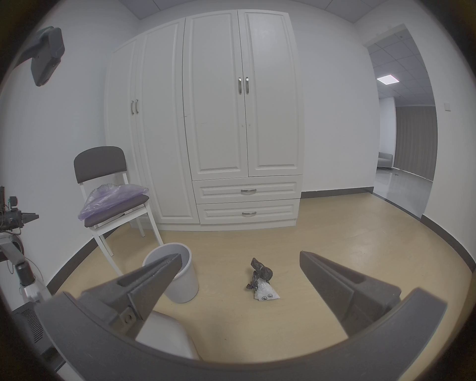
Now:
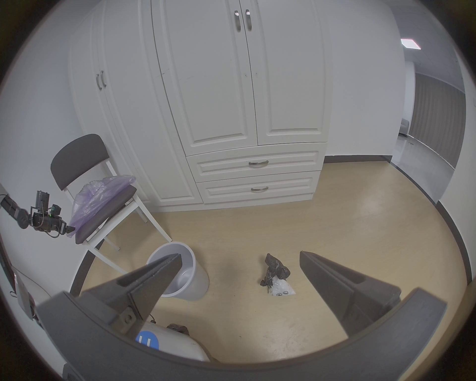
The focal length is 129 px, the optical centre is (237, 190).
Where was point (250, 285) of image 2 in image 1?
[237, 292]
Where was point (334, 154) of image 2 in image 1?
[317, 189]
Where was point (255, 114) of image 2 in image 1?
[247, 154]
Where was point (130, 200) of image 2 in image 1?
[142, 205]
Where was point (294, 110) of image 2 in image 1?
[276, 151]
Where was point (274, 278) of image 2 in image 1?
[259, 281]
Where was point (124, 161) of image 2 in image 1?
[137, 177]
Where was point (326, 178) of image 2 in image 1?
[310, 209]
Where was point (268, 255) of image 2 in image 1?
[254, 259]
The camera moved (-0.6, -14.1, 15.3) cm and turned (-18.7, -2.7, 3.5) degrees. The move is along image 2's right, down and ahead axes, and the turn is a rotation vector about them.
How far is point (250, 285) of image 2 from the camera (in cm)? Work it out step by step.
In image 1: (237, 292)
Lens distortion: too large to triangulate
Estimated depth: about 52.2 cm
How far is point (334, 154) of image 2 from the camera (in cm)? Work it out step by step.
In image 1: (317, 189)
Lens distortion: too large to triangulate
Estimated depth: about 123.7 cm
